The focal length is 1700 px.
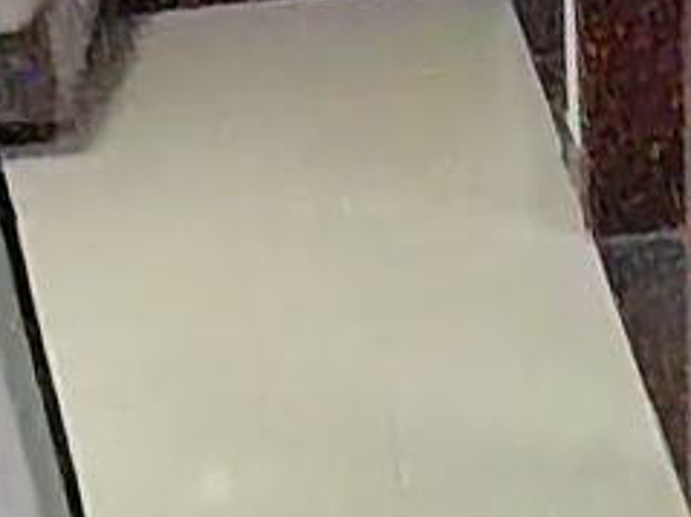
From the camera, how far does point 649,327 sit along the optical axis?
1317mm

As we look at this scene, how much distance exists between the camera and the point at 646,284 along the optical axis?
128.0cm

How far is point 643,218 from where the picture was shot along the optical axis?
120.5 centimetres

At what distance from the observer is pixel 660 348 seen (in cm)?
135.0

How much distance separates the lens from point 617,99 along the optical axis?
3.503ft

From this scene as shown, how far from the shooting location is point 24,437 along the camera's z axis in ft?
3.657

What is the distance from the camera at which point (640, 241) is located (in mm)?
1231

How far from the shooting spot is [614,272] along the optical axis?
4.181 feet
